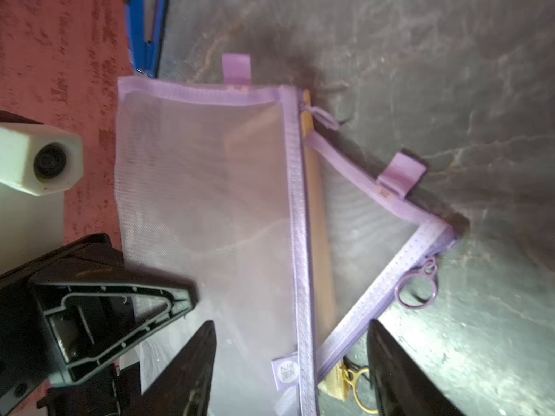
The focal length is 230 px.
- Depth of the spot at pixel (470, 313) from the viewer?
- 12 cm
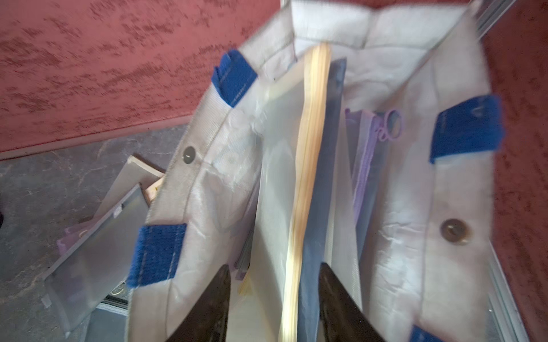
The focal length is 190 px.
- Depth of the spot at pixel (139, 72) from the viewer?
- 33 cm
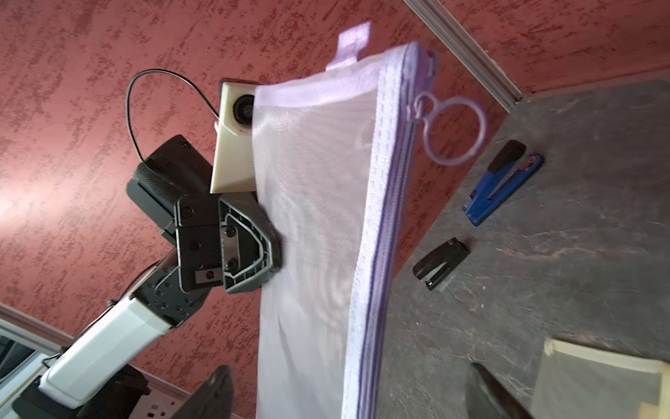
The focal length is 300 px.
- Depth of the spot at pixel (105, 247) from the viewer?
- 67 cm
